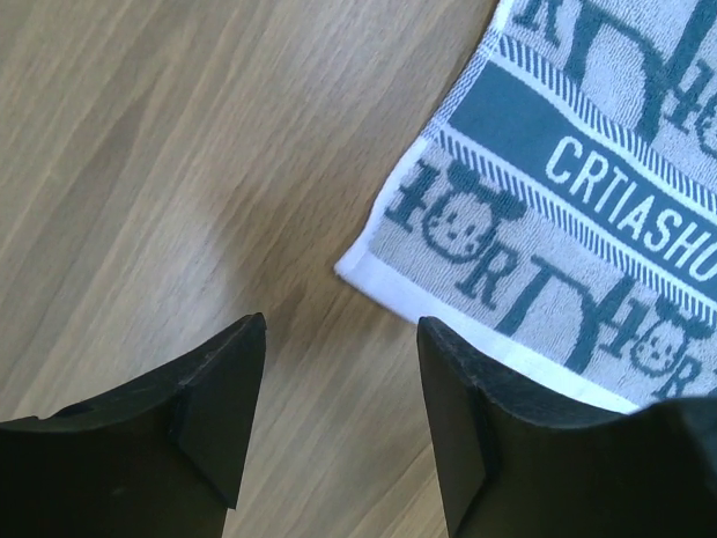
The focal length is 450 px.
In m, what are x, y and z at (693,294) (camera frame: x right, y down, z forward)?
(0.144, 0.011, 0.192)

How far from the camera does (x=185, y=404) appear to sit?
83 millimetres

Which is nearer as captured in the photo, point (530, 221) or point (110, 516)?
point (110, 516)

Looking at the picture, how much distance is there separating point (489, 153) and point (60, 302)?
0.17 metres

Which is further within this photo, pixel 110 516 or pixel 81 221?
pixel 81 221

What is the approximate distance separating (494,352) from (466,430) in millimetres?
107

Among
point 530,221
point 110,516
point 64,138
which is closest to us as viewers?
point 110,516

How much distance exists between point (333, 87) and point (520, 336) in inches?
4.78

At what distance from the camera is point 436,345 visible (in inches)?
4.55

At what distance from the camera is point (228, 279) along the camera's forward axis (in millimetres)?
167

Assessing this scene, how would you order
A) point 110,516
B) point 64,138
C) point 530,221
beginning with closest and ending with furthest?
point 110,516
point 64,138
point 530,221

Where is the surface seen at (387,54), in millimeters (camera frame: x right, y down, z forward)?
(10, -74, 157)

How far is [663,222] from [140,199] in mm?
202

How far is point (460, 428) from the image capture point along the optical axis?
90mm

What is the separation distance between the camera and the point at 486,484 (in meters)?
0.07

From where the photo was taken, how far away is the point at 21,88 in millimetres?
146

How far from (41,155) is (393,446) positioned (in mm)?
171

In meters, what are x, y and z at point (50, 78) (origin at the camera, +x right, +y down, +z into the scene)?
(-0.100, -0.062, 0.146)

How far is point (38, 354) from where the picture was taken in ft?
0.54

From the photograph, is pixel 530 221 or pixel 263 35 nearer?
pixel 263 35

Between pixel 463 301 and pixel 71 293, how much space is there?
0.481 ft

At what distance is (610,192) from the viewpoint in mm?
177

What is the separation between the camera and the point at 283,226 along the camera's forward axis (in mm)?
165
